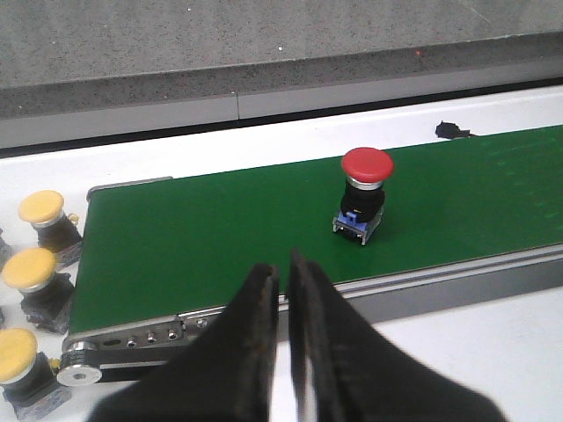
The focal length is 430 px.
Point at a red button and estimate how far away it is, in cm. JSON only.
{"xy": [366, 164], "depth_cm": 31.3}
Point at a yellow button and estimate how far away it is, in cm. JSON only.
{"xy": [41, 206], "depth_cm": 39.0}
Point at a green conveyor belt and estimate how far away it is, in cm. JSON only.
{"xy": [172, 246], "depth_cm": 36.1}
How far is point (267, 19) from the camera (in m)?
0.627
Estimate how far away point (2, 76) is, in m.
0.509
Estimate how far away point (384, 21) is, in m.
0.621
